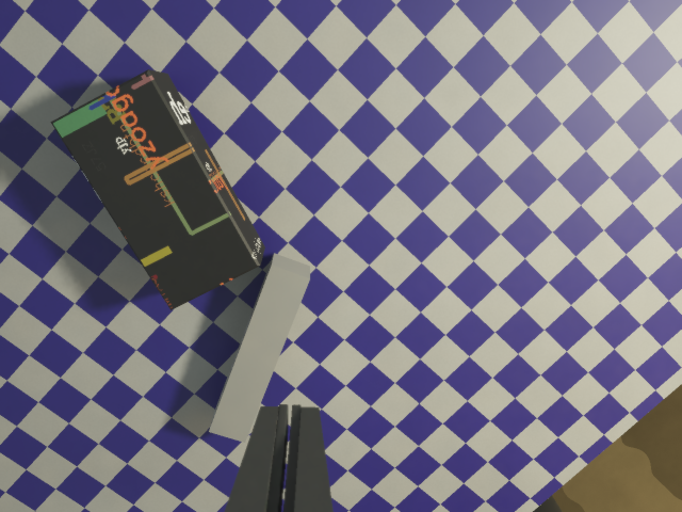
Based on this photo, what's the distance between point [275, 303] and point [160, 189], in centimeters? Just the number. 5.9
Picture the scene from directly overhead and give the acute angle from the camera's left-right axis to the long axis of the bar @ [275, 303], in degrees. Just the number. 68
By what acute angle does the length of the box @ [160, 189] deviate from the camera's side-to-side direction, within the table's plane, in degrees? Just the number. 64
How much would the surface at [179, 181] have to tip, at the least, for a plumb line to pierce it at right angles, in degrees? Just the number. 0
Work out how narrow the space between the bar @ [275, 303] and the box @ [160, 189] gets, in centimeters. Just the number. 0.4
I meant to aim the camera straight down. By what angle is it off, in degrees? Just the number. 16
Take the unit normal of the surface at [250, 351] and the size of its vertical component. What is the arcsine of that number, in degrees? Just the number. 90
